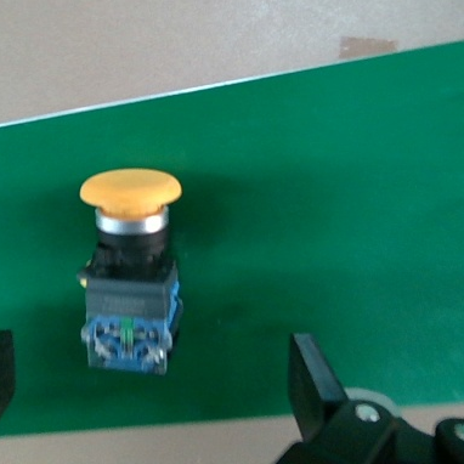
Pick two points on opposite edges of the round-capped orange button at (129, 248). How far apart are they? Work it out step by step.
Actual size ~ 7.7 cm
Endpoints: (129, 169), (129, 371)
Apparent size = 371 - 169 = 202 px
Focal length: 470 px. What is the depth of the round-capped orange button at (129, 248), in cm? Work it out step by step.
Depth = focal length * actual size / apparent size = 470 * 7.7 / 202 = 17.9 cm
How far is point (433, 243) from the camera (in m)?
0.186
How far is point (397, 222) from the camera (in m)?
0.187
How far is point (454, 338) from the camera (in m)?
0.190
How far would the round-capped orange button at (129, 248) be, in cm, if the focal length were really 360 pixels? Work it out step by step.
Depth = focal length * actual size / apparent size = 360 * 7.7 / 202 = 13.7 cm
